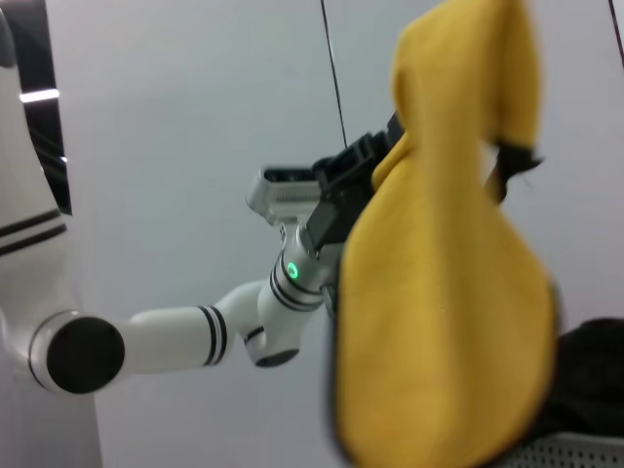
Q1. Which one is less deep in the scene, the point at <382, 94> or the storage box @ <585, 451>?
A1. The closer one is the storage box @ <585, 451>.

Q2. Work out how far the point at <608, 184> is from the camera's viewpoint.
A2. Around 77.6 cm.

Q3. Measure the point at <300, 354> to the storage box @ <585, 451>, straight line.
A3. Just about 37.8 cm.

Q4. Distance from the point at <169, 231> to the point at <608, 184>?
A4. approx 58.4 cm

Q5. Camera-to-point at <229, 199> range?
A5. Around 80.3 cm.

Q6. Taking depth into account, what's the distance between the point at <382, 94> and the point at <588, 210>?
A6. Approximately 31.0 cm.

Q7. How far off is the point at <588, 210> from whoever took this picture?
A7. The camera is 77.6 cm from the point at <588, 210>.

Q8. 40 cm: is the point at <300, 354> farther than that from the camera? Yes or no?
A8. yes

